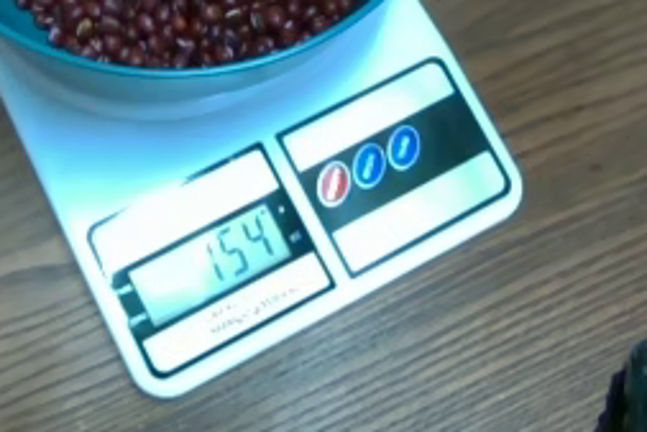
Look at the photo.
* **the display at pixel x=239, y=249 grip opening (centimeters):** 2.2
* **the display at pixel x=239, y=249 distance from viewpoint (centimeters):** 28.7
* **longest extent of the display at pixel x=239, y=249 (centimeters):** 5.2
